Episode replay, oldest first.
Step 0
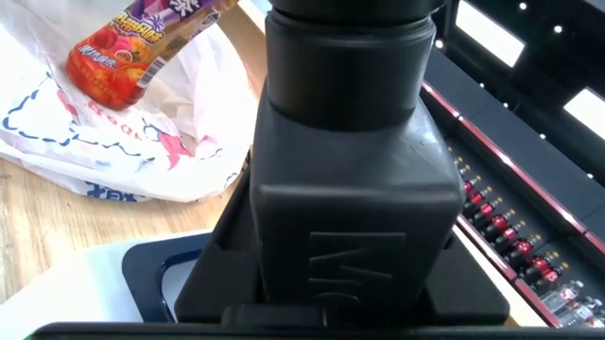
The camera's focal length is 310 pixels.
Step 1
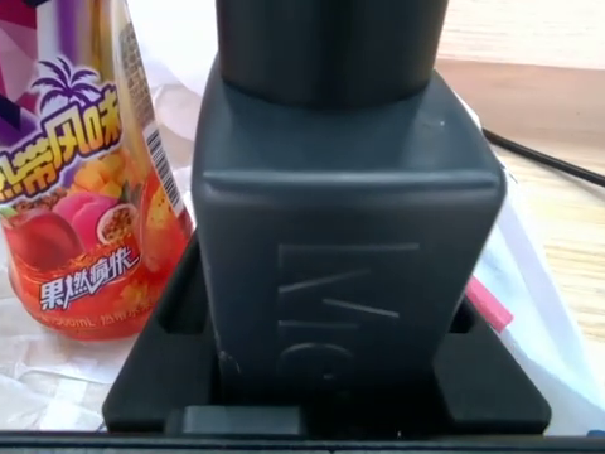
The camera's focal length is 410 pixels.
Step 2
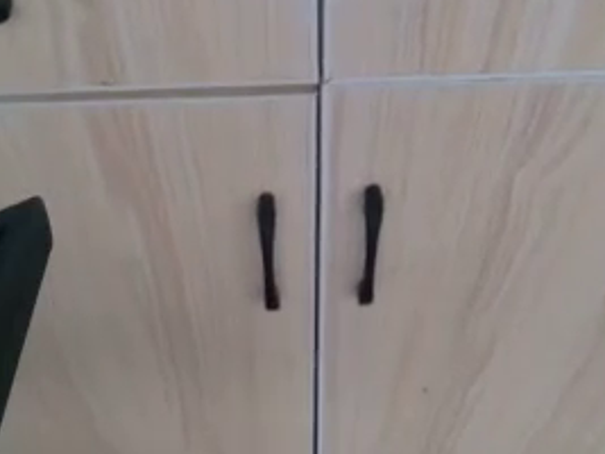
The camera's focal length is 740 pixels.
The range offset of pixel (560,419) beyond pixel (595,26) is 0.450m.
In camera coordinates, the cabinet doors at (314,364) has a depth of 0.729m.
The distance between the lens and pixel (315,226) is 0.546m.
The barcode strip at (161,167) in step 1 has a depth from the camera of 0.128m.
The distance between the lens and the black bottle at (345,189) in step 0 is 0.053m.
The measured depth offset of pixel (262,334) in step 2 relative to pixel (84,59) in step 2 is 0.263m.
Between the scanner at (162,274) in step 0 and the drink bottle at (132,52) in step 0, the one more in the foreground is the scanner.
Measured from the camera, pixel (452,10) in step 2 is 0.404m away.
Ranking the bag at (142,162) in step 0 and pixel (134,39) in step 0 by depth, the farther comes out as pixel (134,39) in step 0.
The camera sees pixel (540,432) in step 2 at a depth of 0.900m.
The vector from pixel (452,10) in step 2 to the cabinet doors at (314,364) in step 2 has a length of 0.418m.
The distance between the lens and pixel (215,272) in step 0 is 0.072m.
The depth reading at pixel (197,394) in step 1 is 0.066m.
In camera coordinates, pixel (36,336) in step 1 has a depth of 0.140m.
